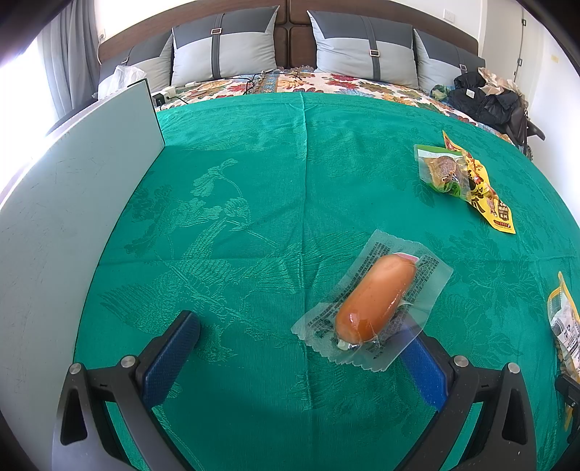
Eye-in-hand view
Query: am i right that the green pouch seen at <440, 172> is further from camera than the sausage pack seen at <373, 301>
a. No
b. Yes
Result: b
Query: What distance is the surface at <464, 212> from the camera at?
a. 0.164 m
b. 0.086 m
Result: a
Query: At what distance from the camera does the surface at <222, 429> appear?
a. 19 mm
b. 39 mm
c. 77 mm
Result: c
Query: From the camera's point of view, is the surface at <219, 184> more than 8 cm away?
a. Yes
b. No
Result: a
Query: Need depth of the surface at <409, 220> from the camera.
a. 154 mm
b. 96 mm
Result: a
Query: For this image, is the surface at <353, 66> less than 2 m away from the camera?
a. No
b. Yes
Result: b
